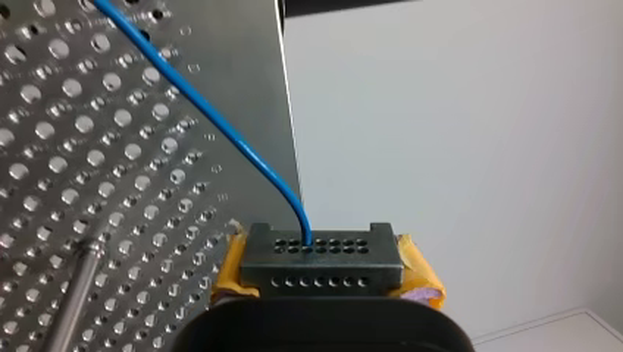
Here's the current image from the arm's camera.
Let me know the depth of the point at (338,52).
Roughly 87 centimetres.
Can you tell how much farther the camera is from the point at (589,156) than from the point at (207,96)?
Roughly 93 centimetres.
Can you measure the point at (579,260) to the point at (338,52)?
Roughly 102 centimetres.
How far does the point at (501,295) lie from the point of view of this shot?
Roughly 133 centimetres.
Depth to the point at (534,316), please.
Roughly 141 centimetres.
